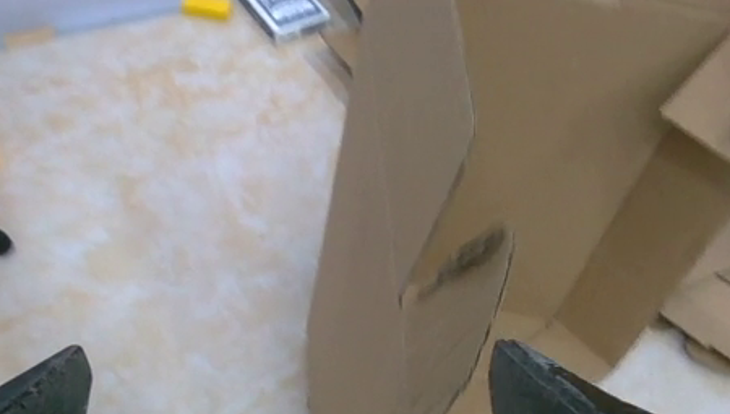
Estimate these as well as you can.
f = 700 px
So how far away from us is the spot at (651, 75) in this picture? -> It's roughly 41.8 centimeters from the lens.
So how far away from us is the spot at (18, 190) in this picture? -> It's roughly 57.0 centimeters from the lens.
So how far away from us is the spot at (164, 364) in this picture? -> It's roughly 49.6 centimeters from the lens.
